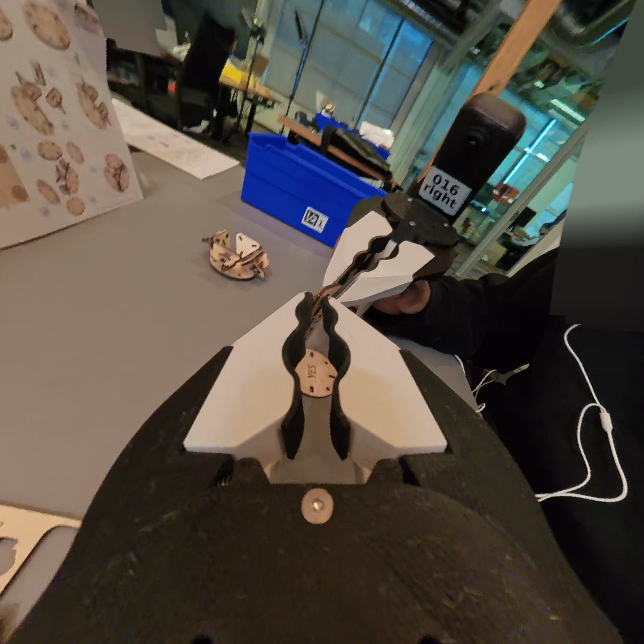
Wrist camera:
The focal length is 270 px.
The surface at 606,509 is it farther from camera than the surface at 211,374? (yes/no)
=> Yes.
The surface at 117,381 is it farther from camera than the surface at 158,104? (yes/no)
=> No.
The surface at 213,264 is it farther from camera than the surface at 575,111? (yes/no)
=> No.
Could you estimate how far the surface at 285,463 is from the camera? No need to be exact.
=> 7 inches.
How far is the surface at 158,104 to the surface at 606,509? No need to be exact.
=> 97 inches.
how far away is the surface at 213,264 from the surface at 575,111
No need to be exact.
=> 229 inches.
